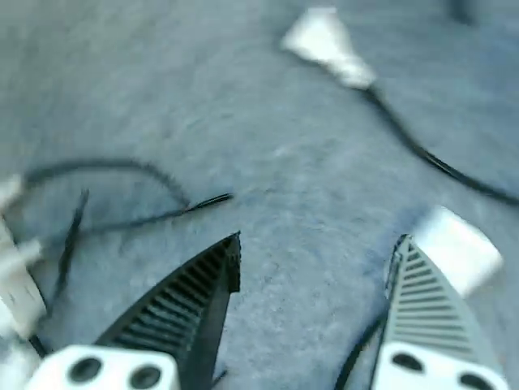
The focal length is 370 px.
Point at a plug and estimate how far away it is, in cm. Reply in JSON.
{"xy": [324, 41], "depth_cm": 20.9}
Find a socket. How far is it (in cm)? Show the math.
Position in the image: (458, 248)
Edges: (428, 214), (486, 280)
Apparent size = √((486 - 428)² + (280 - 214)²) = 88 px
Physical size ≈ 4.5 cm
Distance = focal length × physical size / apparent size = 370 × 4.5 / 88 = 18.9 cm
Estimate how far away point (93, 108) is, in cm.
24.1
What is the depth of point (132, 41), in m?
0.234
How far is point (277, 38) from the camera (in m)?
0.215
